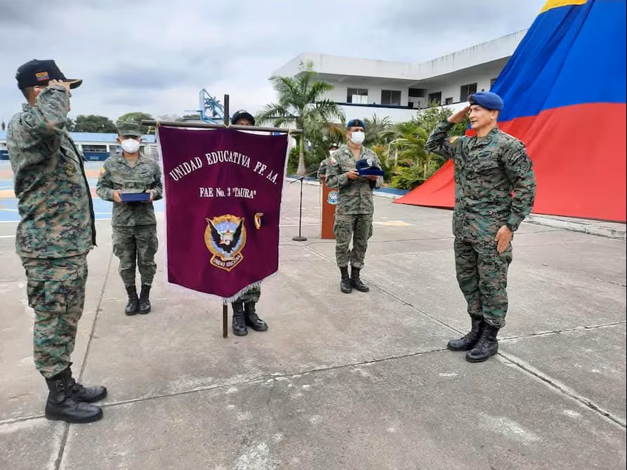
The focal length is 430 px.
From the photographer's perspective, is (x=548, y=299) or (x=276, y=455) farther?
(x=548, y=299)

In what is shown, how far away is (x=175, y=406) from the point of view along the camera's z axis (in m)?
2.38

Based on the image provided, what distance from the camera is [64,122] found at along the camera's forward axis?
6.73ft

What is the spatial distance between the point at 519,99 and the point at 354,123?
245 centimetres

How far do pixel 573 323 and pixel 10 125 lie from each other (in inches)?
167

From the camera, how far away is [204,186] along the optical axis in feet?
9.73

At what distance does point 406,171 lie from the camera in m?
14.7

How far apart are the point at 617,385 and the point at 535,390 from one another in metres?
0.52

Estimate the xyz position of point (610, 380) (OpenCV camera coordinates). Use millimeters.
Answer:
(1877, 921, 2738)

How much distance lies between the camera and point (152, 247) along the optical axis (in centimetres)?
382

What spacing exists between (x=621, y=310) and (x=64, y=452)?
4.64 meters

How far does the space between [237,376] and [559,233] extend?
7699 millimetres

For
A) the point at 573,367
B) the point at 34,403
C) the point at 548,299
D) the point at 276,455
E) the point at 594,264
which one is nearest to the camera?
the point at 276,455

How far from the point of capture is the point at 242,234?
3.12 m

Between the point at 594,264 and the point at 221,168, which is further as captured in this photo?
the point at 594,264

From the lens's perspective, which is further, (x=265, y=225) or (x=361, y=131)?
(x=361, y=131)

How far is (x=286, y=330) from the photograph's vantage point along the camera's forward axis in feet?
11.5

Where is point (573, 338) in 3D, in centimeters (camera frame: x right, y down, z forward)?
(204, 81, 340)

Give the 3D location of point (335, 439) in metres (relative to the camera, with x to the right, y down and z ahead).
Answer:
(0.11, 1.00, 2.13)

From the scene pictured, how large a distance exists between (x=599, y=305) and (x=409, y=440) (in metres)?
3.08

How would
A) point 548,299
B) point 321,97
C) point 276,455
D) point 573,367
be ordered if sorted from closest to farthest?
point 276,455 → point 573,367 → point 548,299 → point 321,97

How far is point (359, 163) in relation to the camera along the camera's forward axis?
4.20m

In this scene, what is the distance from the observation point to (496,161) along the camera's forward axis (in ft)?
9.16
